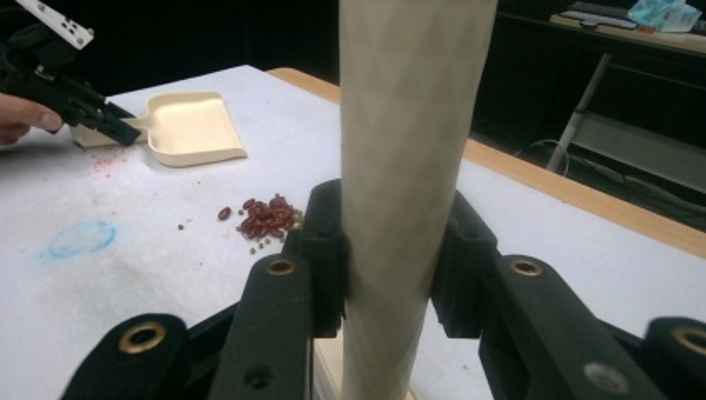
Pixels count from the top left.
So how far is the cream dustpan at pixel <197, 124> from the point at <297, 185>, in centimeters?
19.4cm
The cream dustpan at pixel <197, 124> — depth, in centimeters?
48.8cm
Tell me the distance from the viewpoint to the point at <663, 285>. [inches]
12.7in
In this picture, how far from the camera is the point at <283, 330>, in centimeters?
5.5cm
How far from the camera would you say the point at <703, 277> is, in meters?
0.336m
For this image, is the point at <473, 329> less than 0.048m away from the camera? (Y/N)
N
